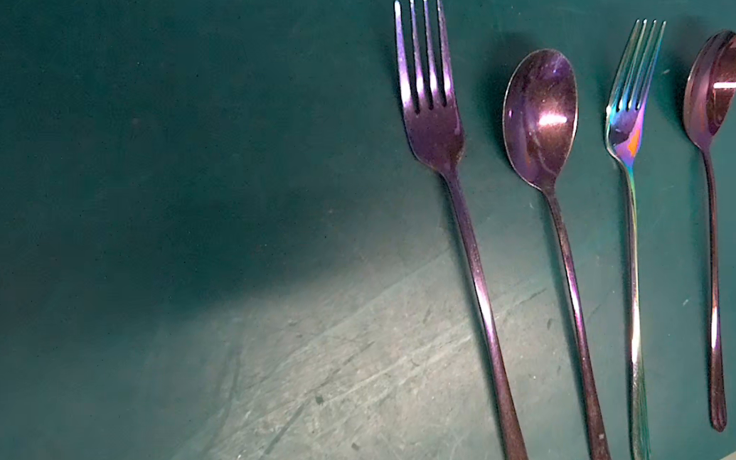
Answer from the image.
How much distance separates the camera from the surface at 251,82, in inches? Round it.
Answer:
7 inches
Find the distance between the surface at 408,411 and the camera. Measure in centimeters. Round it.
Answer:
21 centimeters
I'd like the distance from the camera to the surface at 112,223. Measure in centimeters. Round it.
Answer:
17 centimeters
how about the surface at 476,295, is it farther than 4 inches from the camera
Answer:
yes
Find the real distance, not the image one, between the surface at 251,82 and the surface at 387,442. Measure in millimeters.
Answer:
140 millimeters
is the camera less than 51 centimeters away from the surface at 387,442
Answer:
yes
